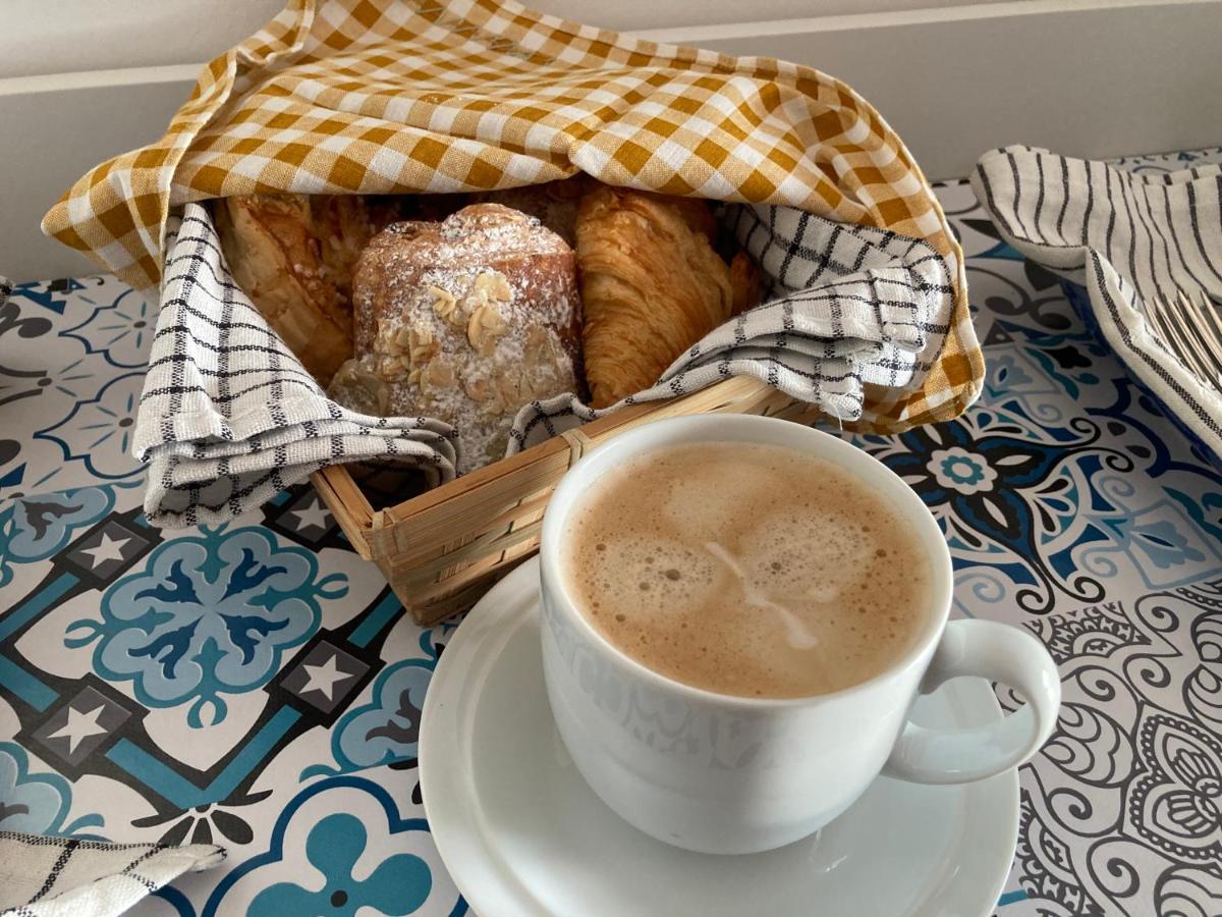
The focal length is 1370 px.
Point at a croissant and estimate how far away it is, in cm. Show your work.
Pixel: (643, 288)
Opposite edges: (635, 391), (650, 196)
Size in pixels = √((650 − 635)² + (391 − 196)²) = 196 px
Real size ≈ 6.8 cm
Depth = focal length × real size ÷ size in pixels = 1370 × 6.8 ÷ 196 = 47.5 cm
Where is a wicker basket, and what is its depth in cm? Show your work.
Pixel: (500, 505)
Opposite edges: (365, 556), (771, 387)
Size in pixels = √((771 − 365)² + (556 − 387)²) = 440 px
Real size ≈ 12.8 cm
Depth = focal length × real size ÷ size in pixels = 1370 × 12.8 ÷ 440 = 39.9 cm
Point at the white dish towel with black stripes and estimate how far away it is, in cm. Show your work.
Pixel: (298, 430)
Opposite edges: (140, 412), (952, 302)
Size in pixels = √((952 − 140)² + (412 − 302)²) = 819 px
Real size ≈ 25.7 cm
Depth = focal length × real size ÷ size in pixels = 1370 × 25.7 ÷ 819 = 43.0 cm
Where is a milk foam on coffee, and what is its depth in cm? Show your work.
Pixel: (746, 568)
Opposite edges: (567, 534), (927, 604)
Size in pixels = √((927 − 567)² + (604 − 534)²) = 367 px
Real size ≈ 9.3 cm
Depth = focal length × real size ÷ size in pixels = 1370 × 9.3 ÷ 367 = 34.7 cm
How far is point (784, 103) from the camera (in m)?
0.508
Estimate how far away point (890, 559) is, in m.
0.347
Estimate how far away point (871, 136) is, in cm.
49.3
